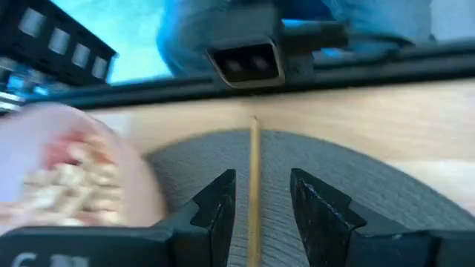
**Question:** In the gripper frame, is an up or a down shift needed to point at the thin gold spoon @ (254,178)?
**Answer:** Down.

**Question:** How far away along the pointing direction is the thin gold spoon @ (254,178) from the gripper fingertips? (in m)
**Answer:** 0.052 m.

